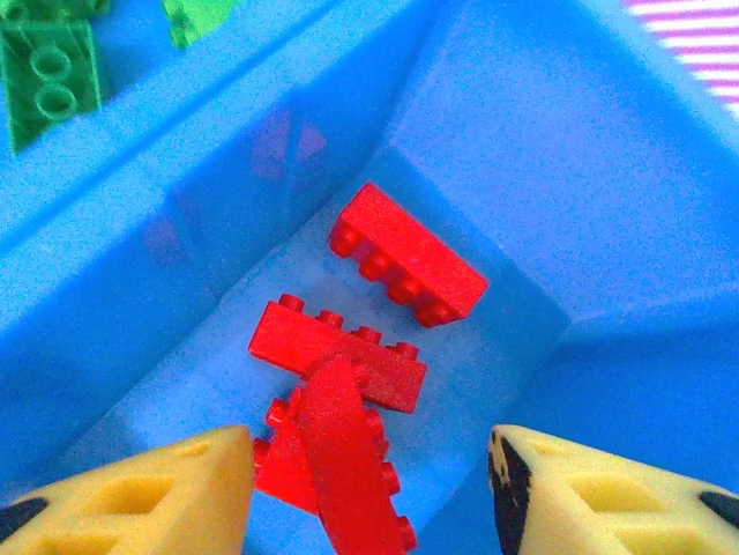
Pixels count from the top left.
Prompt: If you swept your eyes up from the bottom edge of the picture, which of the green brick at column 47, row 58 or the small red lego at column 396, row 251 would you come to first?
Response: The small red lego.

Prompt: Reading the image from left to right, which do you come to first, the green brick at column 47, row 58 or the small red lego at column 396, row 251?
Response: The green brick.

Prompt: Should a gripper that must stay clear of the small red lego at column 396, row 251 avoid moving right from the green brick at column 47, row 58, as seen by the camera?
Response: Yes.

